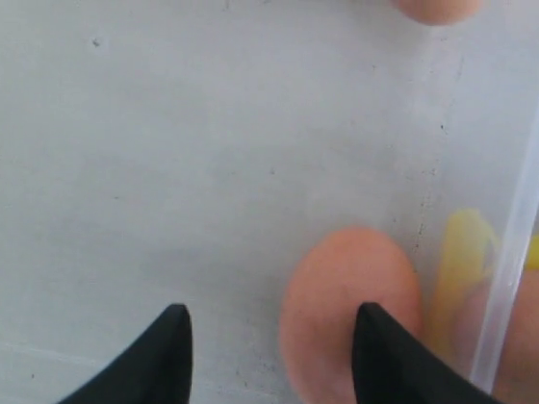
The straight-line distance between the gripper tips and the brown egg located at <356, 266> is three centimetres.
